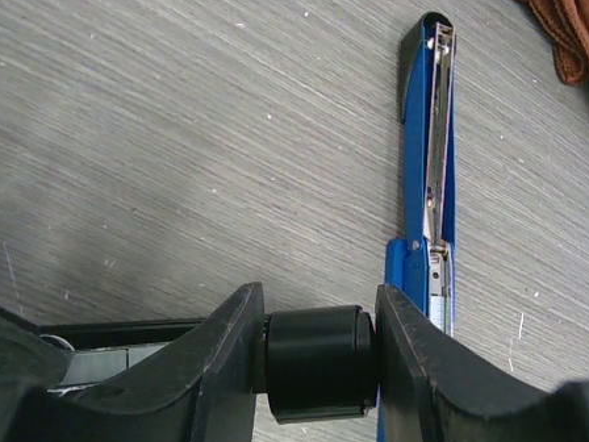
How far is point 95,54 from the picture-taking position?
26.3 centimetres

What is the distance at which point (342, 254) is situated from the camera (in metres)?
0.29

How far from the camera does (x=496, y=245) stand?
327mm

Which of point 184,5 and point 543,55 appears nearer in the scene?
point 184,5

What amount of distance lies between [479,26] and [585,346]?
233mm

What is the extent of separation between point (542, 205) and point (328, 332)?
0.28 meters

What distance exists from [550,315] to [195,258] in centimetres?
23.6

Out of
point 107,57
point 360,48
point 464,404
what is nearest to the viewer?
point 464,404

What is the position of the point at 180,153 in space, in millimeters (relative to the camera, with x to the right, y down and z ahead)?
(-58, -34, 269)

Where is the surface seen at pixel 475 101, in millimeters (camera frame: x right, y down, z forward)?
(121, -80, 341)

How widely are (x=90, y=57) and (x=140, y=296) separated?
0.12 meters

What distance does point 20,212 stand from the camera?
24.0 centimetres

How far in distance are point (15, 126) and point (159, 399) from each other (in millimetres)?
217

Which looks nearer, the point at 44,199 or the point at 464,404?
the point at 464,404

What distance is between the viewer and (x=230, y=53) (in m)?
0.29

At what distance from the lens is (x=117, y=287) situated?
0.812ft

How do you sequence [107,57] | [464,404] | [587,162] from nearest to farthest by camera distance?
[464,404] → [107,57] → [587,162]

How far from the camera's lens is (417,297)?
0.28 m

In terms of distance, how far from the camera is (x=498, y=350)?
31.4 cm

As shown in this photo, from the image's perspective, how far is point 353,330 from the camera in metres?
0.12

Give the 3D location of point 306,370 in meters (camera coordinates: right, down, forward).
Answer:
(0.003, 0.036, 0.122)

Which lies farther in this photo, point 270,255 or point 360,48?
point 360,48

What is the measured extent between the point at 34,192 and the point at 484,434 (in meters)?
0.24
